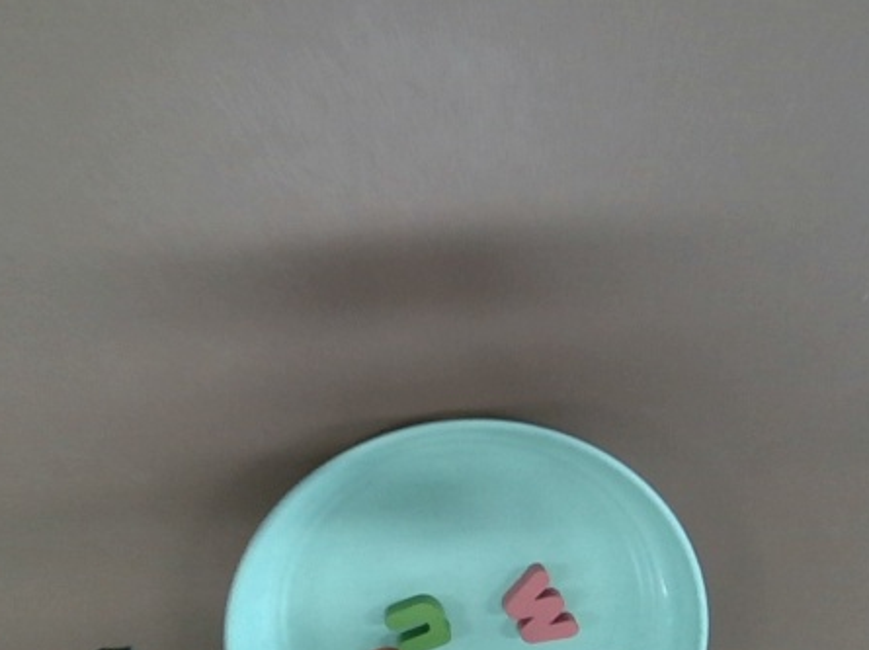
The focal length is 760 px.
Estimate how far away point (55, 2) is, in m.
0.27
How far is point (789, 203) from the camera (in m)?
0.29
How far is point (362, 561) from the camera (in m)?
0.32
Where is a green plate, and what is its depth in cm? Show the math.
Position in the image: (610, 506)
Edges: (225, 632), (707, 632)
Size in the image = 707 - 225 = 482 px
True size ~ 19.8 cm
Distance from the camera = focal length * true size / size in the image = 760 * 19.8 / 482 = 31.2 cm
